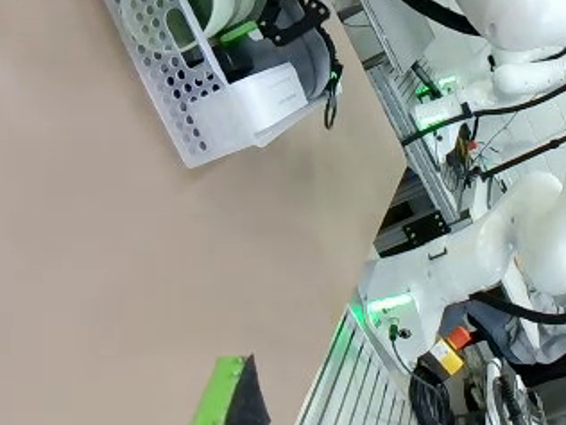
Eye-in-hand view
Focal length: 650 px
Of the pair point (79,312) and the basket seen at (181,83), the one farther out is the basket seen at (181,83).
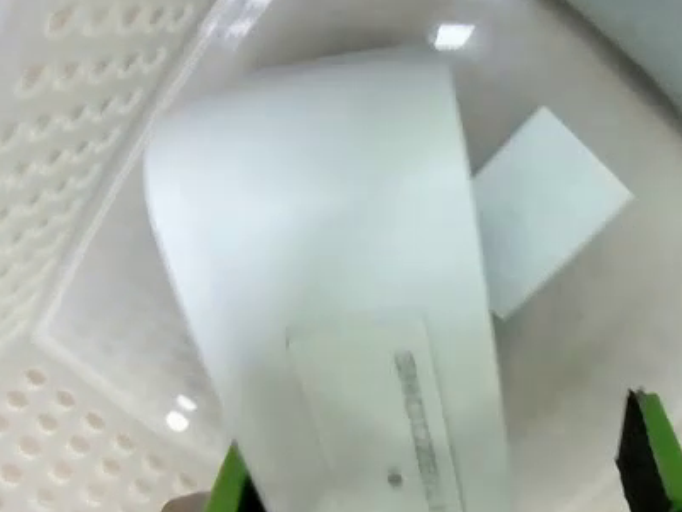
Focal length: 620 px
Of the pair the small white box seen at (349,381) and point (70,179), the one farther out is point (70,179).
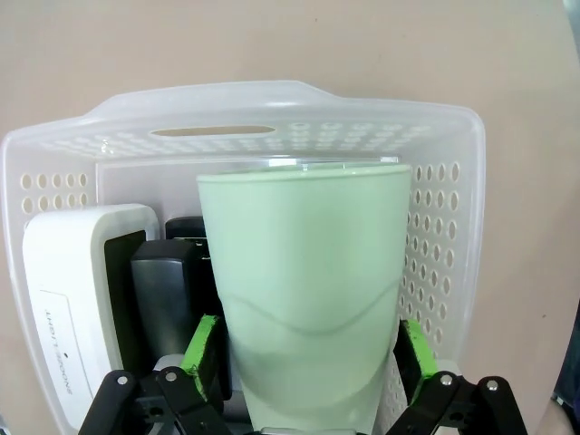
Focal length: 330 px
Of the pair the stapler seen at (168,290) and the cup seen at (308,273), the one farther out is the stapler.
